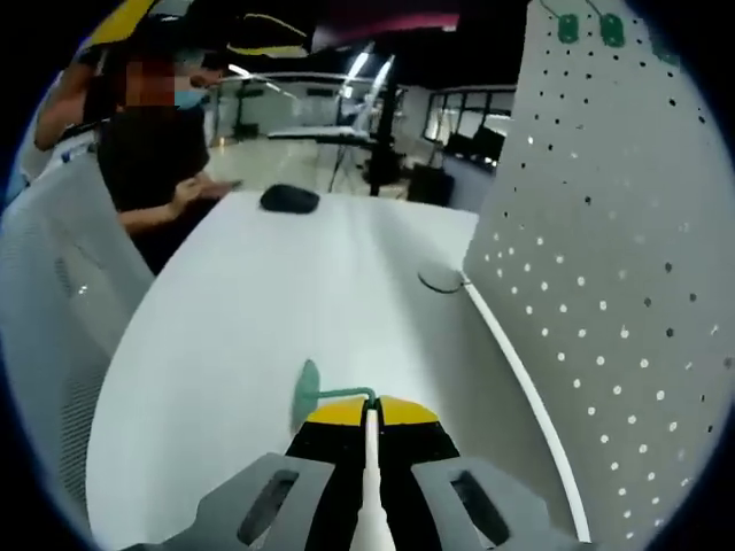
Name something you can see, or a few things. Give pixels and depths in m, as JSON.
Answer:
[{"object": "small green hook assembly", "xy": [308, 390], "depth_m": 0.145}, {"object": "white table", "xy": [230, 344], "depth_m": 0.157}]

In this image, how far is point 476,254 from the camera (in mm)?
253

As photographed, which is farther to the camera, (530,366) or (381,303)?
(381,303)

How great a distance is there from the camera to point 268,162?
3.60 metres

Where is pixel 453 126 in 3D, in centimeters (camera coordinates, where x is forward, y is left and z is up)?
(410.8, -169.3, 329.1)

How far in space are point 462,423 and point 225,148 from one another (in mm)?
5685

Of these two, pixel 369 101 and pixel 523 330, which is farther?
pixel 369 101

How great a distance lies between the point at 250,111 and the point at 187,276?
18.344 feet

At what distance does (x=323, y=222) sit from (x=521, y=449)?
1.162 ft

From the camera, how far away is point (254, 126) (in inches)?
154.50

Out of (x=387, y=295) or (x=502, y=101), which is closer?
(x=387, y=295)

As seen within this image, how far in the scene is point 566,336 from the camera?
5.25 inches

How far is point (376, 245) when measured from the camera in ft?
1.01

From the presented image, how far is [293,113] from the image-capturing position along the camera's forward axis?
3982mm

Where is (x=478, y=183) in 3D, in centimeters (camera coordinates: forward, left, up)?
(188.4, -94.5, 89.9)

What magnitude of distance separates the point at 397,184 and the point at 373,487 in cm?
387.2

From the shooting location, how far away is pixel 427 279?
26.6cm

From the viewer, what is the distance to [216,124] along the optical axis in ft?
11.38
